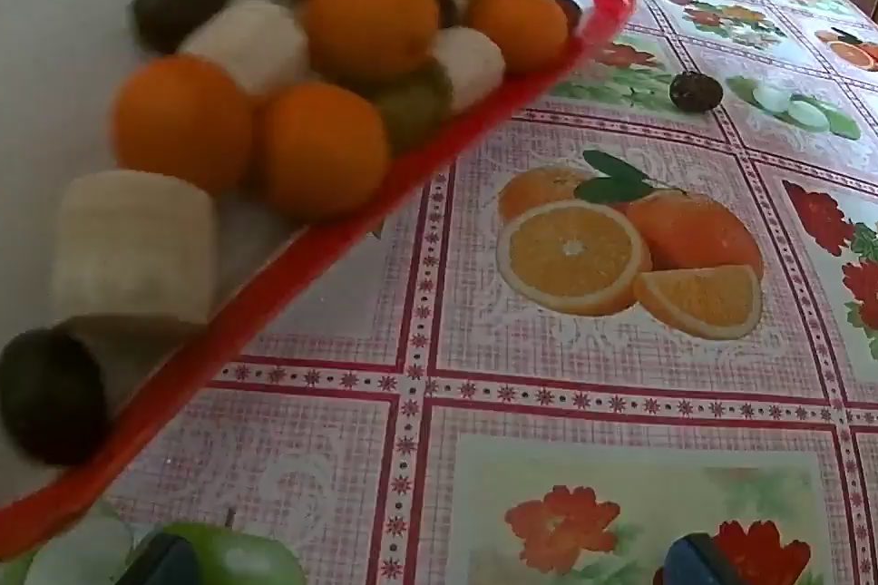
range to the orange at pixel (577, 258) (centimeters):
15.7
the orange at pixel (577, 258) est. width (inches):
1.7
